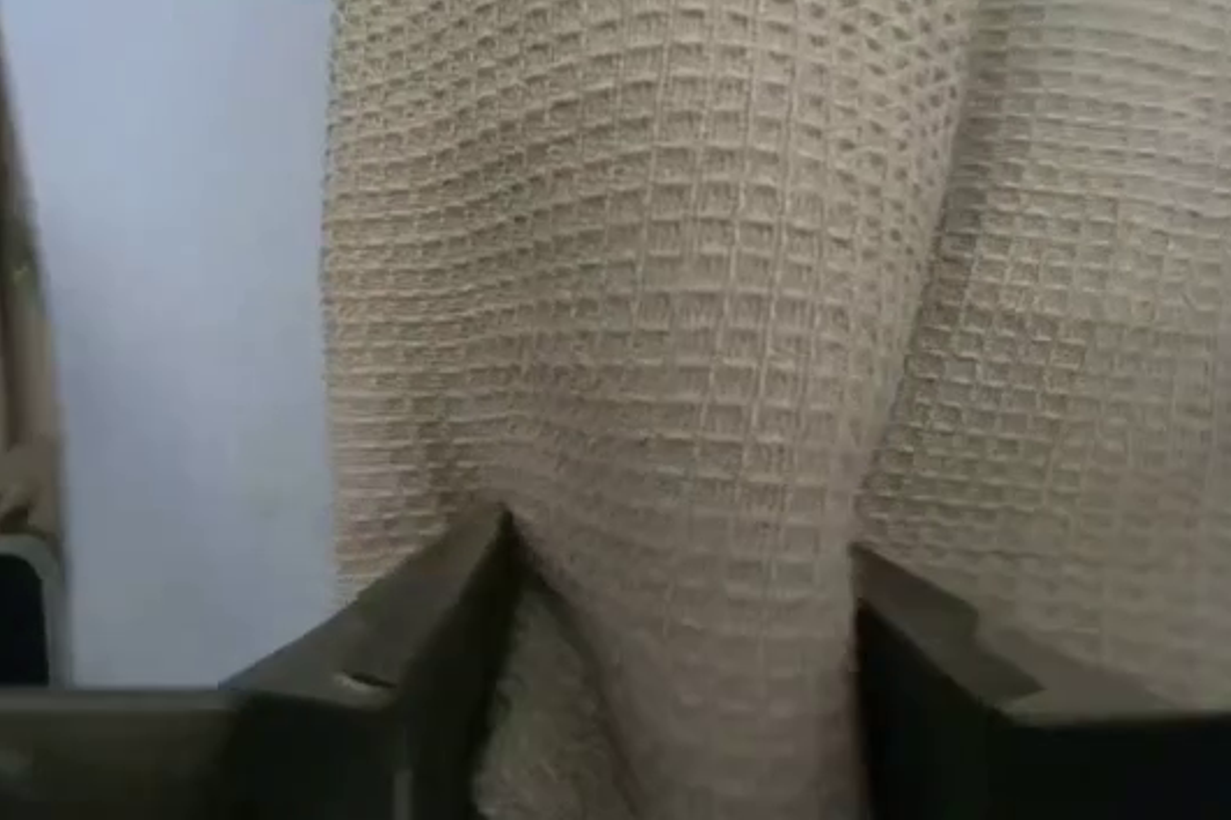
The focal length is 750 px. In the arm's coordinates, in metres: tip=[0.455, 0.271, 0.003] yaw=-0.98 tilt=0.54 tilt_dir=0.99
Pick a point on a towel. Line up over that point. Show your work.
Towel: pixel (673, 659)
Going straight down, the gripper lands at: (639, 534)
Error right in the image ≈ 0.007 m
Error up in the image ≈ -0.012 m
Image right, in the arm's axes = (cos(yaw), sin(yaw)) = (cos(-0.98), sin(-0.98)) = (0.557, -0.830)
Image up, in the arm's axes = (-sin(yaw), cos(yaw)) = (0.830, 0.557)
Move = error right × image right + error up × image up = 0.007 × (0.557, -0.830) + (-0.012) × (0.830, 0.557) = (-0.006, -0.012) m
Goal = tip + move = (0.455, 0.271) + (-0.006, -0.012) = (0.449, 0.259) m
Length of the move = √((-0.006)² + (-0.012)²) = 0.013 m
Already lined up (within 0.02 m)? 0.013 < 0.02, so yes
